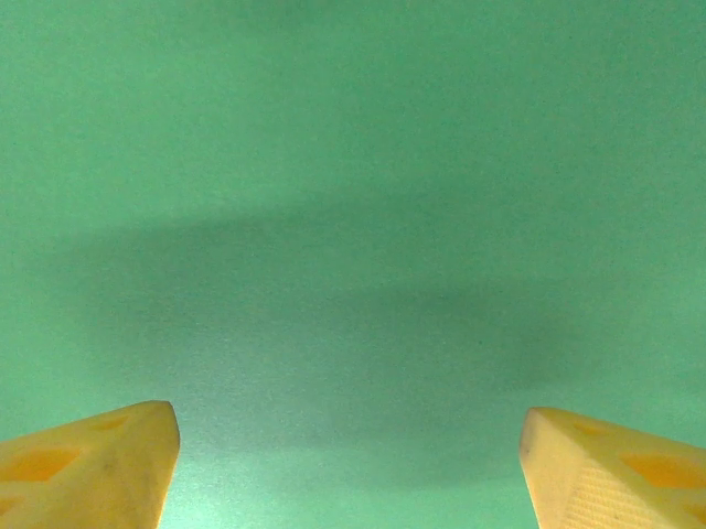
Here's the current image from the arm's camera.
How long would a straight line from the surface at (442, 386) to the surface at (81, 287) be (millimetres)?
~84 mm
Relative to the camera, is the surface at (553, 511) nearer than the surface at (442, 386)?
yes
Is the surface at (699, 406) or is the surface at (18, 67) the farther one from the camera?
the surface at (699, 406)
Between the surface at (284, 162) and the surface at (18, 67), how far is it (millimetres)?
~47 mm
